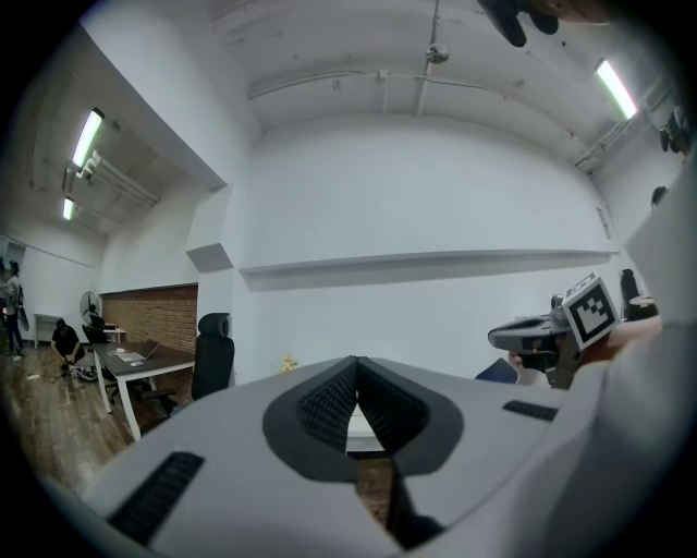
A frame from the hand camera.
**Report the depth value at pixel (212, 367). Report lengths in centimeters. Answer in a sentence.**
The camera sees pixel (212, 367) at a depth of 73.5 cm.

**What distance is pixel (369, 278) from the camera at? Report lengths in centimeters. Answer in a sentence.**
Pixel (369, 278) has a depth from the camera of 110.9 cm.

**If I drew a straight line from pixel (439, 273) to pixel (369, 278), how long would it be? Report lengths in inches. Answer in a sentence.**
Pixel (439, 273) and pixel (369, 278) sit about 19.6 in from each other.

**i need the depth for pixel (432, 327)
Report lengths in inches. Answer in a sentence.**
From where the picture was taken, pixel (432, 327) is about 39.9 in away.

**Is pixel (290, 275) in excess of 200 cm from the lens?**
No.

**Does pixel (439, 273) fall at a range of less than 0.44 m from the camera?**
No.

